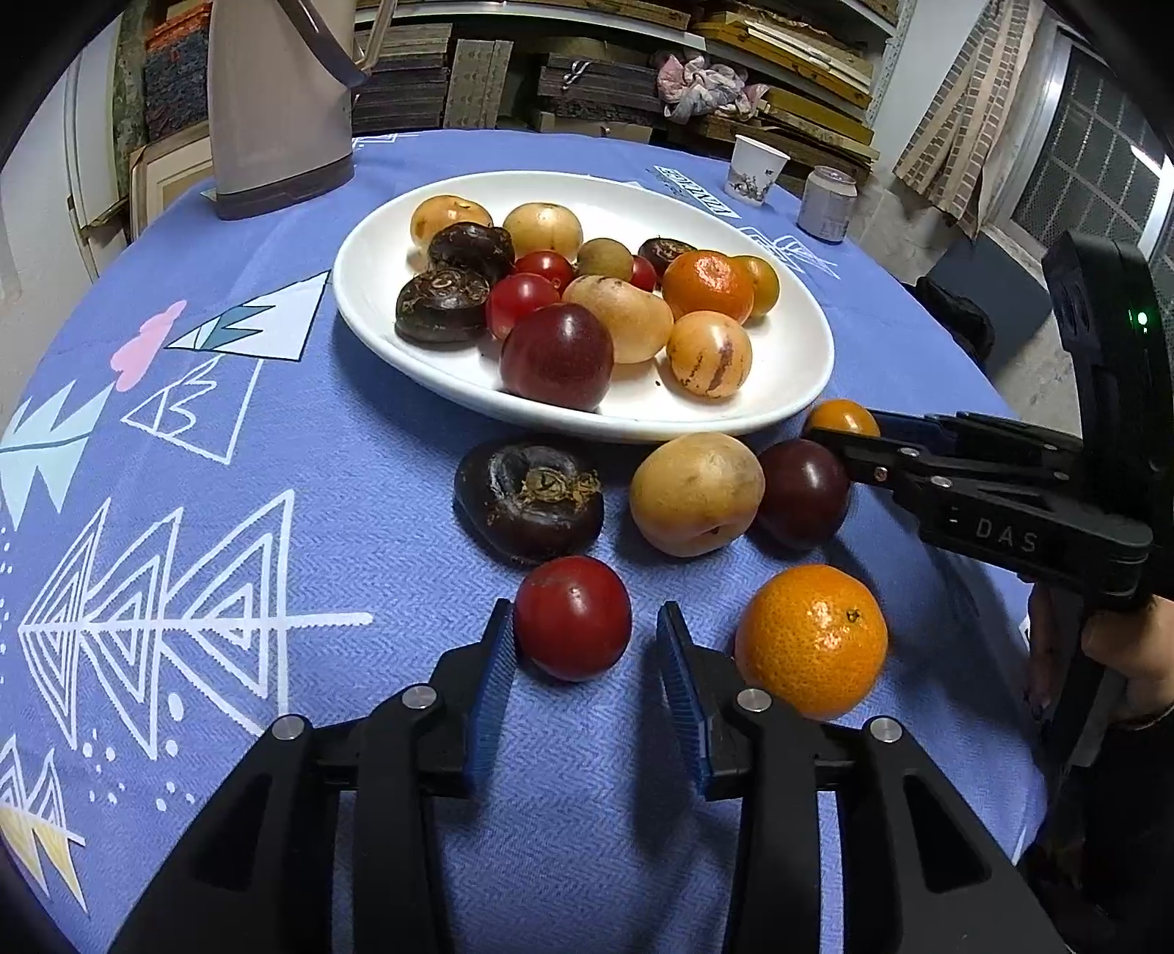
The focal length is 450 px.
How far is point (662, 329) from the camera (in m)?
0.17
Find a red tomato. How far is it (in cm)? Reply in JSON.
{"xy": [573, 616], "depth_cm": 10.6}
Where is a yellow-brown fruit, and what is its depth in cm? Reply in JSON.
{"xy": [695, 492], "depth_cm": 12.2}
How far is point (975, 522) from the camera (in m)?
0.09
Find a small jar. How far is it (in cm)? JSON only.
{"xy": [827, 204], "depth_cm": 39.2}
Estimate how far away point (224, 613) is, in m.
0.10
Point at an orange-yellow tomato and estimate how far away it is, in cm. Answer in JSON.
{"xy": [842, 417], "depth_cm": 16.1}
